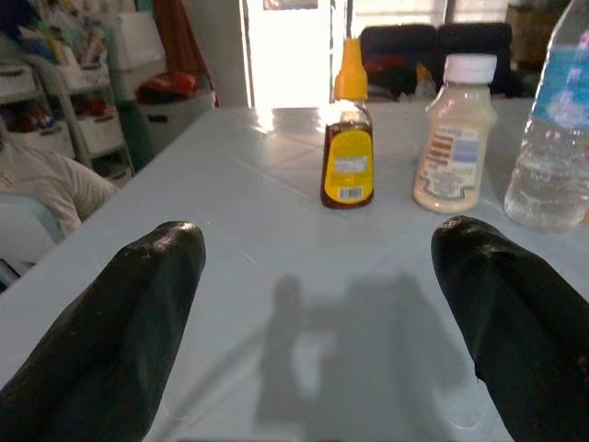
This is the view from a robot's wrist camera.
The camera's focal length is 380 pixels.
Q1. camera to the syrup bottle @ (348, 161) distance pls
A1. 36.7 centimetres

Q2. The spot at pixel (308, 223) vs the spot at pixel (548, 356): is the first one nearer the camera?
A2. no

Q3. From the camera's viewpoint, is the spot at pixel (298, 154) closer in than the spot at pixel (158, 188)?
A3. no

